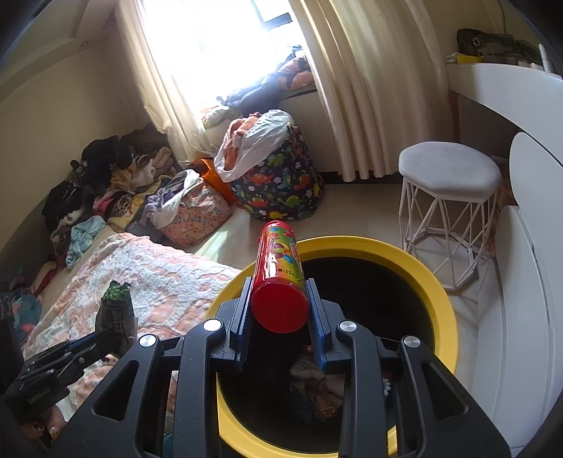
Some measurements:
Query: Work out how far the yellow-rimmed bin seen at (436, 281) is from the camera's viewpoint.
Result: About 7 inches.
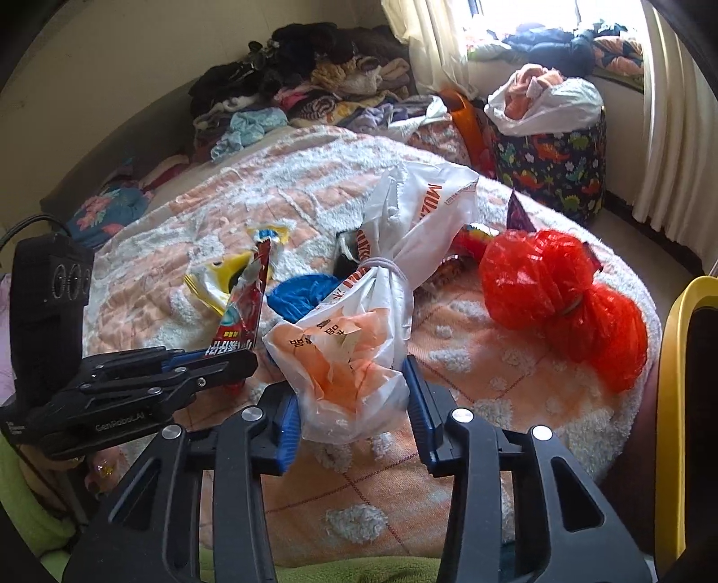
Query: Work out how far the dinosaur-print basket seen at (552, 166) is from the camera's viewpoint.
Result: About 29 inches.
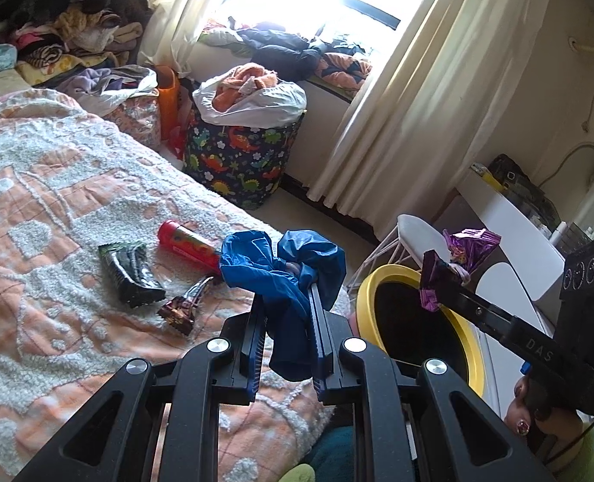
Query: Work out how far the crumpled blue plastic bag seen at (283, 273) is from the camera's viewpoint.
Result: About 4 inches.
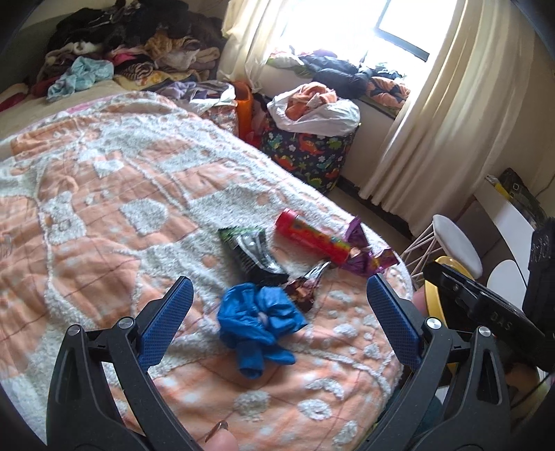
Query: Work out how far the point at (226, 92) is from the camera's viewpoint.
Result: About 45 inches.
